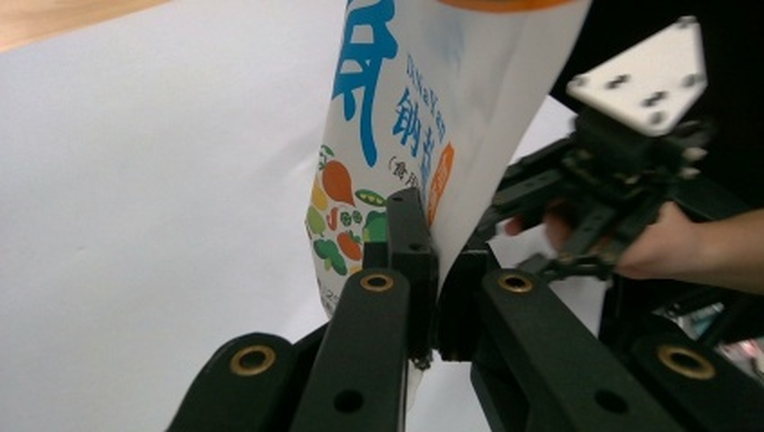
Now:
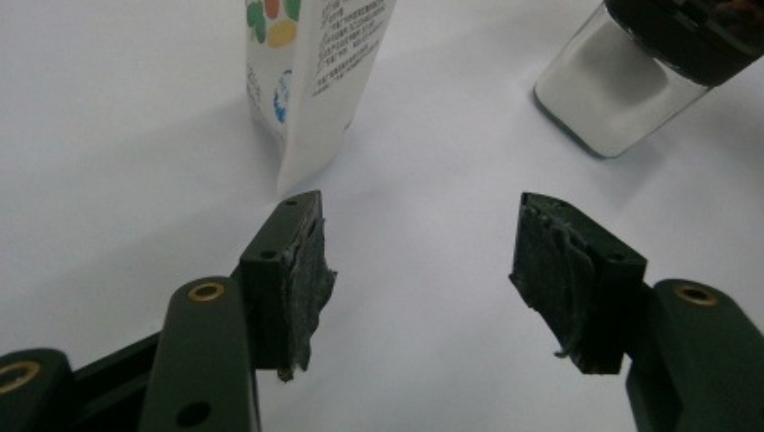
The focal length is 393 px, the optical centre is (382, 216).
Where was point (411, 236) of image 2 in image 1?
hidden
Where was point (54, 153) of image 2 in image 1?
out of view
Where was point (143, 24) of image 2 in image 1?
out of view
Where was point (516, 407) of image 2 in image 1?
out of view
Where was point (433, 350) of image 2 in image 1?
out of view
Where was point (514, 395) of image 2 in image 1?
out of view
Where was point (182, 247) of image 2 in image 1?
out of view
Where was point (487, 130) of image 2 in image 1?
[294, 245]
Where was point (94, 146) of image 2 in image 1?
out of view
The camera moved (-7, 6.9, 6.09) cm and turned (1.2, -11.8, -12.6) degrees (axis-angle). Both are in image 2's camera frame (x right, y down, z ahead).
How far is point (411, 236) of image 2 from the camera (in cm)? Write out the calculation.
Same point in image 1: hidden, so can't triangulate
Depth by eye ≈ 17.6 cm
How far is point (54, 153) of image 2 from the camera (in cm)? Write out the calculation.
Same point in image 1: out of view, so can't triangulate
Depth by eye ≈ 14.6 cm
